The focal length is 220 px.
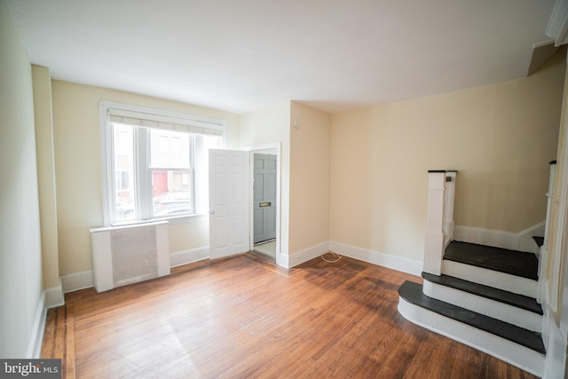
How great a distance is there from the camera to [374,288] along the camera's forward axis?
3.14 metres

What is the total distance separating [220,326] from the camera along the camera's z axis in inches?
92.6

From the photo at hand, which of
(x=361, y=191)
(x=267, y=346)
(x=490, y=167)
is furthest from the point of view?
(x=361, y=191)

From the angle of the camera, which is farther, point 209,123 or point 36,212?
point 209,123

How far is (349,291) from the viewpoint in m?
3.05

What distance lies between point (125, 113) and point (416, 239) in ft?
15.9

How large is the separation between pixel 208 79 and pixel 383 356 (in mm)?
3512

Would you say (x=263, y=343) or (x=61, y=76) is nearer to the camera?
(x=263, y=343)

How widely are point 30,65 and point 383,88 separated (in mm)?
4165

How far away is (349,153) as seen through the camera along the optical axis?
4.27m

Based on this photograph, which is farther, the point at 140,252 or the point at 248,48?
the point at 140,252

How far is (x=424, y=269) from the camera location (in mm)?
2705

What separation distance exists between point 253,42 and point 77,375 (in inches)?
121

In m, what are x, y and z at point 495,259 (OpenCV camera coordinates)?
(2.39, 0.79, 2.54)

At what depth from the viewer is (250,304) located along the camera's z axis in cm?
273

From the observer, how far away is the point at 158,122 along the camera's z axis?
3.61 meters

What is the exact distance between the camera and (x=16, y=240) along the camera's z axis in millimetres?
1628

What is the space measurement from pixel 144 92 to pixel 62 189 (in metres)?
1.72

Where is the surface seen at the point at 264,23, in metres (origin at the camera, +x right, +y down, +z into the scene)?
(-0.15, -1.31, 1.77)

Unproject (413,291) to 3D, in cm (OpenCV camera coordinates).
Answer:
(154, 122, 268)

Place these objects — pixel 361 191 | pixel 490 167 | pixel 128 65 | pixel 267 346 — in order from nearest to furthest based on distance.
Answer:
pixel 267 346 → pixel 128 65 → pixel 490 167 → pixel 361 191

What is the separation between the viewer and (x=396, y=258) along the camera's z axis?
3.74 metres

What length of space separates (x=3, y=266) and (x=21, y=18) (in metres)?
1.84
